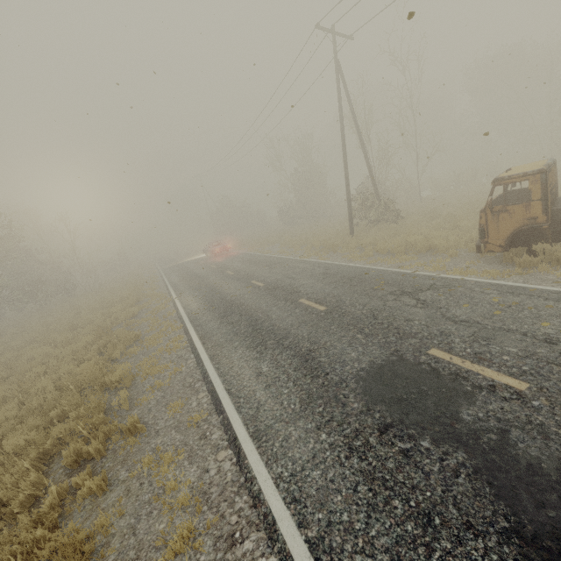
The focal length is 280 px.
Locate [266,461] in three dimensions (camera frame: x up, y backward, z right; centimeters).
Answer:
(-266, -412, -20)

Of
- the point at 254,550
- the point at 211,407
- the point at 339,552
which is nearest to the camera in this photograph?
the point at 339,552

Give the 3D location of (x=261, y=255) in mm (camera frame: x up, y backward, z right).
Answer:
(1916, -21516, -1446)

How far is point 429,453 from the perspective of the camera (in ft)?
11.4

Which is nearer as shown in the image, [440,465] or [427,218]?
[440,465]

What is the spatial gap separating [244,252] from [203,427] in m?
21.7

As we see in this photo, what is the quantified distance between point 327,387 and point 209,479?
2.39 m

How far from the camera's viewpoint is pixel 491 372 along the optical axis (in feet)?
14.3

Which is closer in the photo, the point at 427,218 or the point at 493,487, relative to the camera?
the point at 493,487

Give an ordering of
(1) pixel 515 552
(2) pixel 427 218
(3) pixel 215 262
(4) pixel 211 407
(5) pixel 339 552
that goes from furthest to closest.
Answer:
(3) pixel 215 262 → (2) pixel 427 218 → (4) pixel 211 407 → (5) pixel 339 552 → (1) pixel 515 552

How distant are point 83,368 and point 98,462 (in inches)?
169

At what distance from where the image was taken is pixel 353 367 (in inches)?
214

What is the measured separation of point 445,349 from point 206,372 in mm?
5429

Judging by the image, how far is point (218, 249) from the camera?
2741cm

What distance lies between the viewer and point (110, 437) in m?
5.94

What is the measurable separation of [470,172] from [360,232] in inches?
651

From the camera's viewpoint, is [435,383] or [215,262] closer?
[435,383]

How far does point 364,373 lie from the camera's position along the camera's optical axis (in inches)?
204

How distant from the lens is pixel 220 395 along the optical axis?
6.00m

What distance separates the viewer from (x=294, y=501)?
3.46m

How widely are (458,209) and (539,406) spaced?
15.8m

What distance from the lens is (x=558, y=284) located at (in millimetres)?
6637
